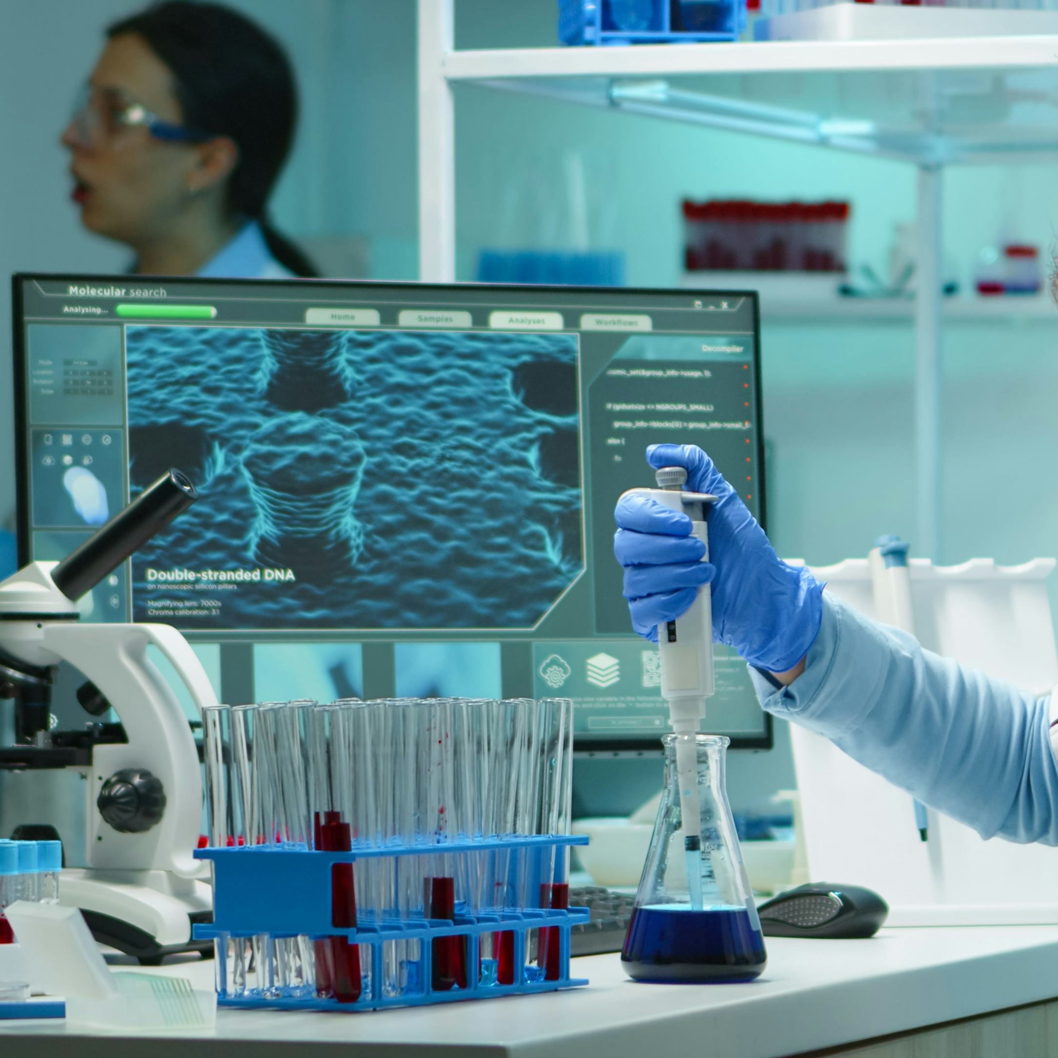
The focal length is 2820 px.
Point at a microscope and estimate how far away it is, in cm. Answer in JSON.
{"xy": [102, 754], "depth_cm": 183.3}
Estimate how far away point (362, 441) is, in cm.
202.5
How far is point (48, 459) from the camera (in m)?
1.974
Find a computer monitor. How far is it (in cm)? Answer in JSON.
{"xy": [384, 473], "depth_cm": 202.2}
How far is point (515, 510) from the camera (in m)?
2.039
